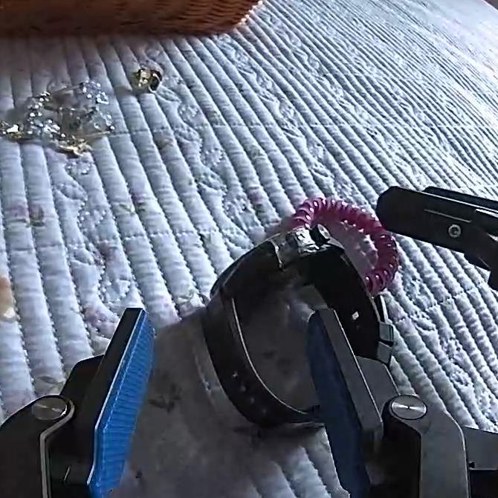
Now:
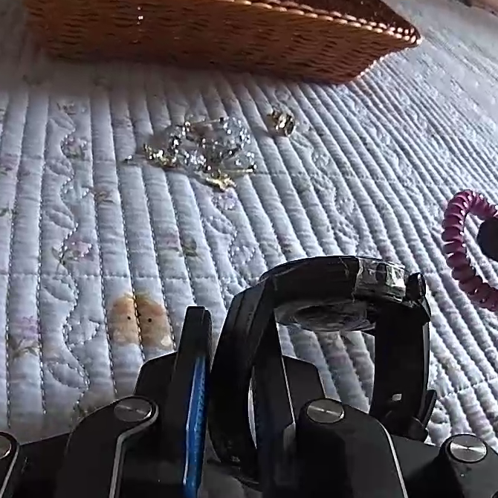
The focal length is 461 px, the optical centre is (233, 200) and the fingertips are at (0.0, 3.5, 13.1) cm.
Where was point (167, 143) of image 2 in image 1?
[24, 116]
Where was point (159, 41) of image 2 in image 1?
[22, 15]
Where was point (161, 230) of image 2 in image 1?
[10, 204]
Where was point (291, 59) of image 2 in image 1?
[162, 13]
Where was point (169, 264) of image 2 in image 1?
[16, 237]
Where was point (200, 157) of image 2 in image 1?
[53, 126]
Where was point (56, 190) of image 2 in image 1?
out of view
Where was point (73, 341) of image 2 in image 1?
out of view
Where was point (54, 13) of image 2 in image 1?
out of view
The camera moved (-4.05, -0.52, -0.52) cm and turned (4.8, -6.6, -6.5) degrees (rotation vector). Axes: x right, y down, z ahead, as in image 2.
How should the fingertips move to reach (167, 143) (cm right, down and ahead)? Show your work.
Same point in image 1: (24, 116)
Lens distortion: too large to triangulate
Depth by eye ≈ 22.6 cm
Right of the camera = (x − centre x) × depth / focal length = (167 − 233) × 22.6 / 461 = -3.2 cm
Down from the camera = (y − centre y) × depth / focal length = (143 − 200) × 22.6 / 461 = -2.8 cm
From the fingertips = (right, down, depth) − fingertips = (-3.2, -2.8, 22.6) − (0.0, 3.5, 13.1) = (-3.2, -6.3, 9.5) cm
If I closed now, would that point be between the fingertips? no
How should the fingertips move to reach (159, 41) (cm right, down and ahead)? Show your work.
Same point in image 1: (22, 15)
Lens distortion: too large to triangulate
Depth by eye ≈ 26.2 cm
Right of the camera ≈ -4.4 cm
Down from the camera ≈ -9.5 cm
From the fingertips = (right, down, depth) − fingertips = (-4.4, -9.5, 26.2) − (0.0, 3.5, 13.1) = (-4.4, -13.0, 13.1) cm
If I closed now, would that point be between the fingertips? no
